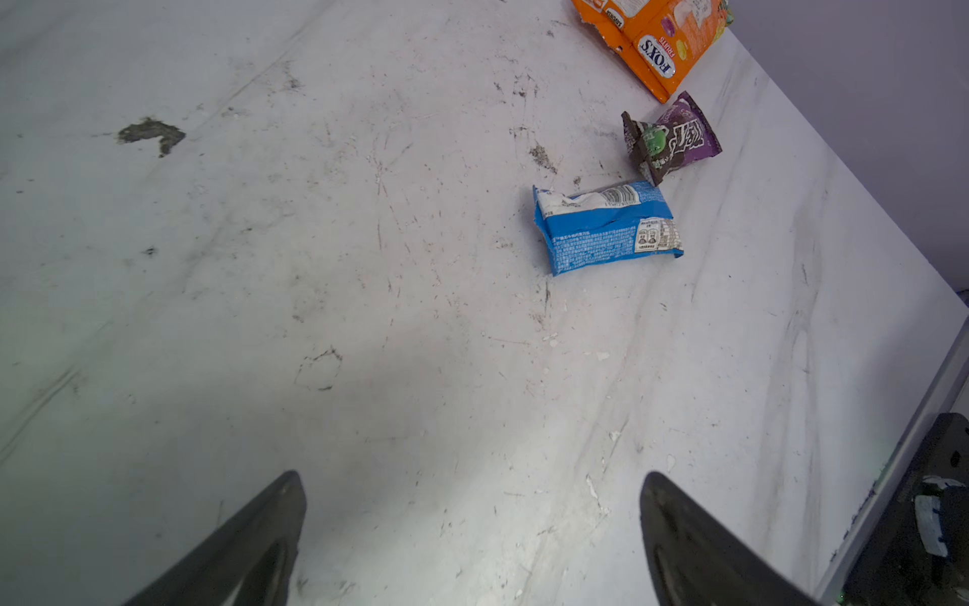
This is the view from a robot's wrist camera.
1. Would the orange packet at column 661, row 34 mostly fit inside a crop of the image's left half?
no
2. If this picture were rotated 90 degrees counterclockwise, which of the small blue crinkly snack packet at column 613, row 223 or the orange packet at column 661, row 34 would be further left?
the orange packet
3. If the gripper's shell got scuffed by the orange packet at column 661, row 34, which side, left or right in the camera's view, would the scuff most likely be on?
right
